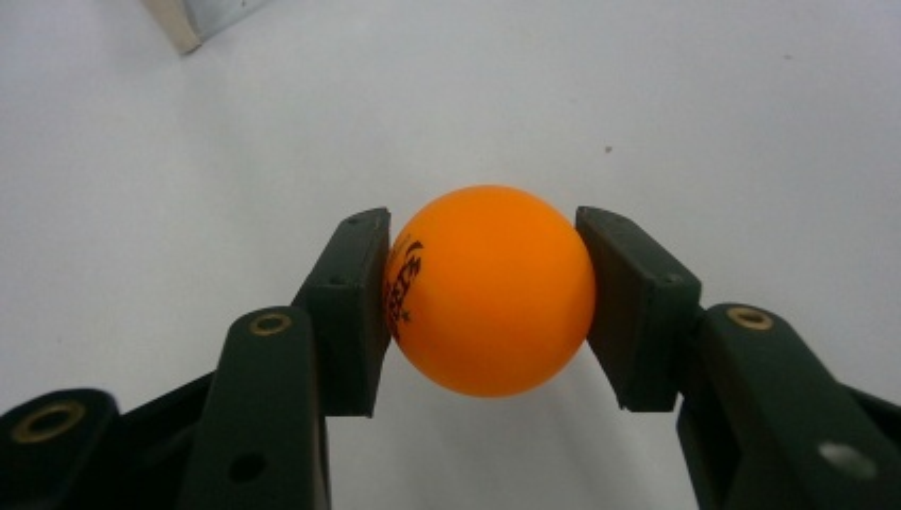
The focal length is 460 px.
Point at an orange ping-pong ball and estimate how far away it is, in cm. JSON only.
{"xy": [489, 307], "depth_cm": 8.2}
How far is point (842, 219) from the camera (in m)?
0.142
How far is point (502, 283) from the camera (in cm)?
8.3
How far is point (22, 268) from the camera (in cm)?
19.0
